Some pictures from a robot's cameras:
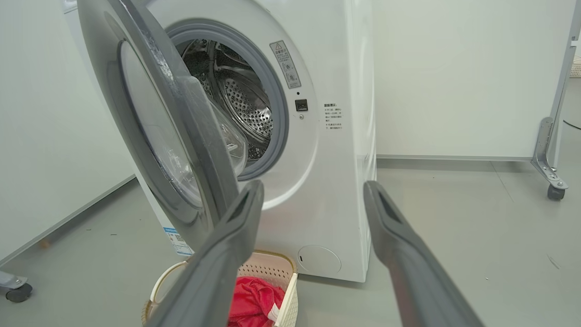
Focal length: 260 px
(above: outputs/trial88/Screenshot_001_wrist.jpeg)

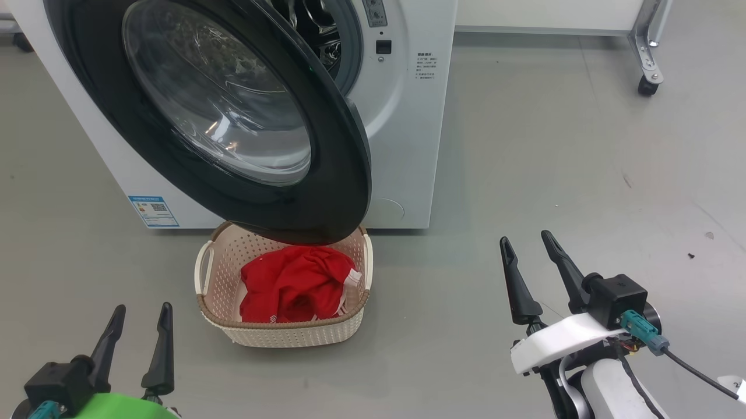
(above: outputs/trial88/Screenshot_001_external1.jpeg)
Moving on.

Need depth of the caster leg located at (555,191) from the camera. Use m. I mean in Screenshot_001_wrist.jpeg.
The distance between the lens and the caster leg located at (555,191) is 0.763 m.

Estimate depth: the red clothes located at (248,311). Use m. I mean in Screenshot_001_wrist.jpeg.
The red clothes located at (248,311) has a depth from the camera of 0.507 m.

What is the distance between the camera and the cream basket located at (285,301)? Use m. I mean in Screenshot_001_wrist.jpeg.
The range from the camera to the cream basket located at (285,301) is 0.458 m.

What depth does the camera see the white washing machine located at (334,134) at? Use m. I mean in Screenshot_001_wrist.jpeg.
The white washing machine located at (334,134) has a depth from the camera of 0.445 m.

